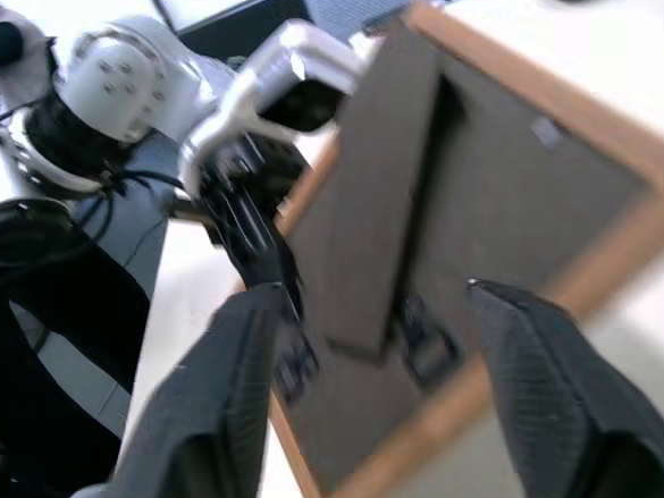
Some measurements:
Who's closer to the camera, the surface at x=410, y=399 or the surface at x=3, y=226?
the surface at x=410, y=399
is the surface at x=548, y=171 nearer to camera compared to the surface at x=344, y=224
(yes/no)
yes
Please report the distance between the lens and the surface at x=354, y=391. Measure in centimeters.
approx. 16.3 cm
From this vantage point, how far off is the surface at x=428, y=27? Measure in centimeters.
approx. 15.8 cm
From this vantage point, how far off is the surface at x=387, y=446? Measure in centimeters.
approx. 14.7 cm
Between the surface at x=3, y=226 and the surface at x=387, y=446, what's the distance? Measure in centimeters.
approx. 28.8 cm
